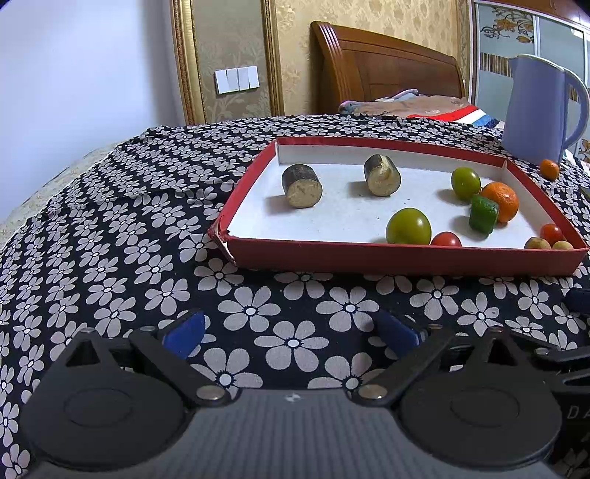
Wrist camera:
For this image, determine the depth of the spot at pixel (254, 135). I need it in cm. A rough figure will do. Depth: 48 cm.
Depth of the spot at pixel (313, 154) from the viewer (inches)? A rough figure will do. Approximately 13 in.
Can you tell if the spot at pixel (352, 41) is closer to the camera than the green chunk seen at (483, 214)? nope
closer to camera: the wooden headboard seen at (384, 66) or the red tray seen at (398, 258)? The red tray is closest.
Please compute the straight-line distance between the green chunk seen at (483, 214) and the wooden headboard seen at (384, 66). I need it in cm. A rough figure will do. It's about 145 cm.
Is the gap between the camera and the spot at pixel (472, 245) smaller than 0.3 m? yep
